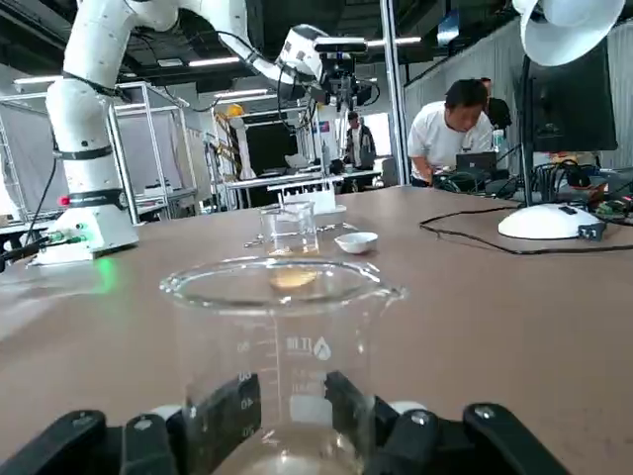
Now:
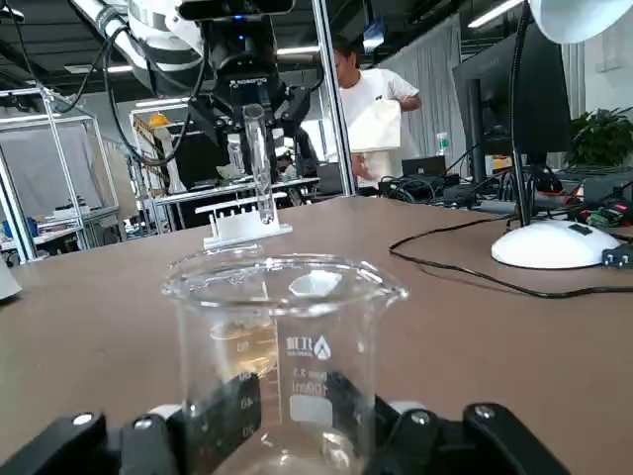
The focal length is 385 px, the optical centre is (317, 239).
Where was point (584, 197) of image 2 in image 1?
[608, 192]
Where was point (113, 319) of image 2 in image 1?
[208, 258]
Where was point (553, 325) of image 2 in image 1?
[513, 268]
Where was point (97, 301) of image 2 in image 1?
[194, 249]
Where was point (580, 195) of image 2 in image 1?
[606, 190]
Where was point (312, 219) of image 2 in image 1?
[365, 202]
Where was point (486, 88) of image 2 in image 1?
[539, 89]
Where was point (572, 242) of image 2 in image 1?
[558, 220]
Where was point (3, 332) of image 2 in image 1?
[135, 262]
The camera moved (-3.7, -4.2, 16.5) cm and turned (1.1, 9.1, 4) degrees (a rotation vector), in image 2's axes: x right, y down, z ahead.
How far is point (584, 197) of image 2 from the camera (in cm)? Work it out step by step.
In image 1: (608, 192)
Lens distortion: small
Corrected for the turn = (608, 192) rotated by (-1.1, -9.1, -4) degrees = (518, 187)
Shift in x = 518 - 584 = -66 px
Pixels from centre = 518 - 317 = 201 px
Depth = (focal length · move right - pixels from centre · move ahead) / shift = (385 · (-3.7) - 201 · 16.5) / (-66) = (-1424.5 - 3316.5) / (-66) = -4741 / (-66) = 71.8 cm
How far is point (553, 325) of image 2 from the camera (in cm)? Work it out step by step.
In image 1: (513, 268)
Lens distortion: small
Corrected for the turn = (513, 268) rotated by (-1.1, -9.1, -4) degrees = (443, 263)
Shift in x = 443 - 553 = -110 px
Pixels from centre = 443 - 317 = 126 px
Depth = (focal length · move right - pixels from centre · move ahead) / shift = (385 · (-3.7) - 126 · 16.5) / (-110) = (-1424.5 - 2079) / (-110) = -3503.5 / (-110) = 31.9 cm
